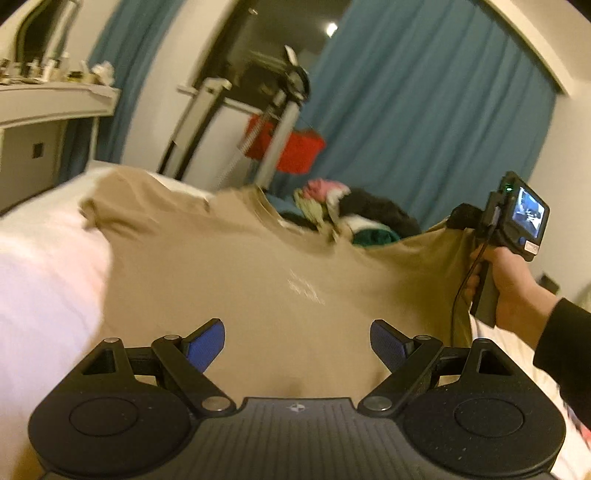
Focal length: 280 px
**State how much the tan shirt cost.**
can't tell from the photo

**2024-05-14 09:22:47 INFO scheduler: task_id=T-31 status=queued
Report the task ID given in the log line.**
The task ID is T-31.

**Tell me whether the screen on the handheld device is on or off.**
The screen is on and showing an image.

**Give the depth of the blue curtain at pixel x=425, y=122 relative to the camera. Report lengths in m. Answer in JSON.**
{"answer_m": 1.36}

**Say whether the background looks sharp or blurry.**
slightly blurry

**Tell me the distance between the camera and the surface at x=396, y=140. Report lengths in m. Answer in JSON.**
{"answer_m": 1.43}

